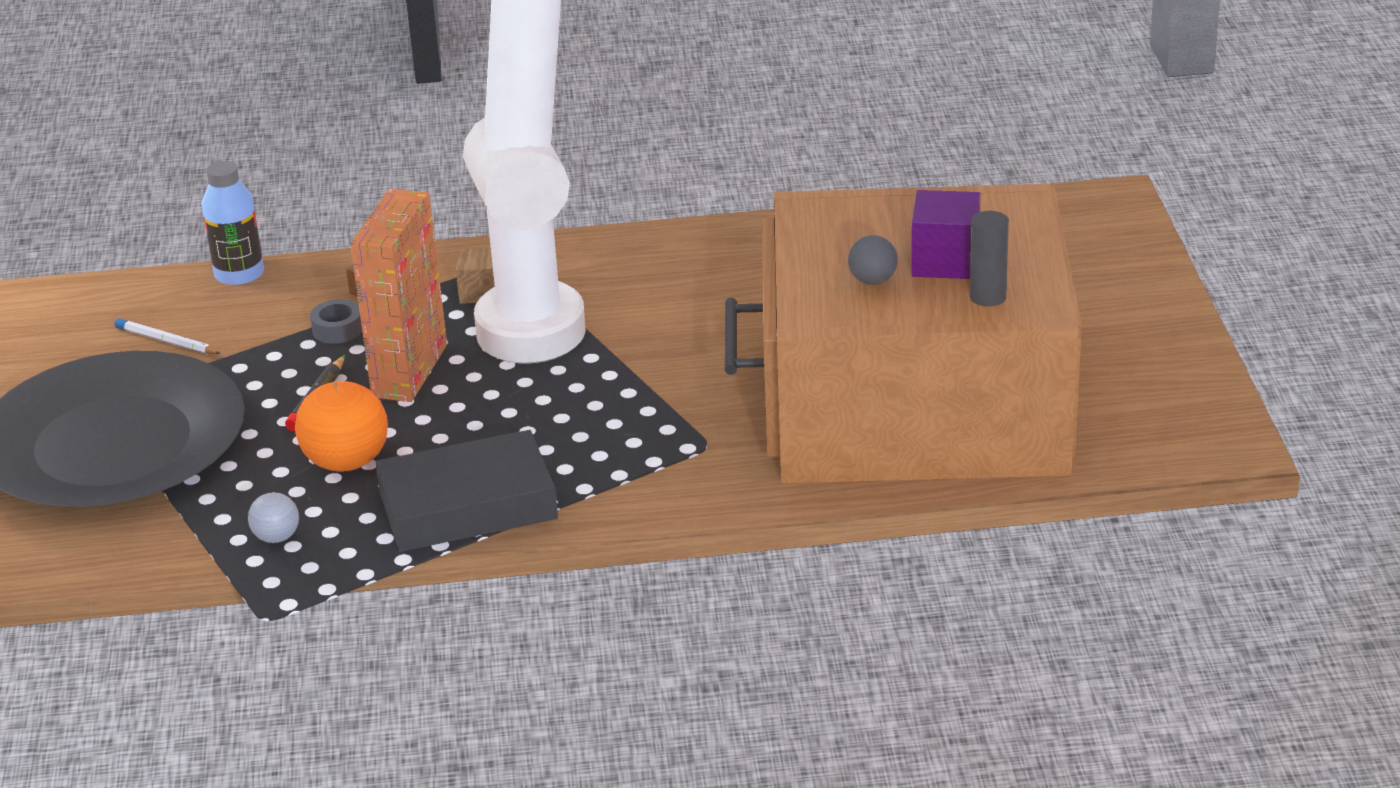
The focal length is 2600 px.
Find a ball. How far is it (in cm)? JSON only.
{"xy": [872, 260], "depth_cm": 221.7}
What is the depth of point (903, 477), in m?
2.265
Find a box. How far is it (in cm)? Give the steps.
Pixel: (466, 490)
Endpoints: (385, 507), (548, 472)
Apparent size = sqrt((548 - 385)^2 + (507 - 472)^2) = 167 px
True size: about 14.3 cm
Depth = focal length * true size / apparent size = 2600 * 14.3 / 167 = 222.6 cm
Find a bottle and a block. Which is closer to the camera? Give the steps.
Bottle: pixel (231, 226), depth: about 254.1 cm
Block: pixel (943, 233), depth: about 222.3 cm
Compare the depths: 222.3 < 254.1
Answer: block
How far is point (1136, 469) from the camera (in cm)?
226.4
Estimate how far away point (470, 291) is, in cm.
251.9
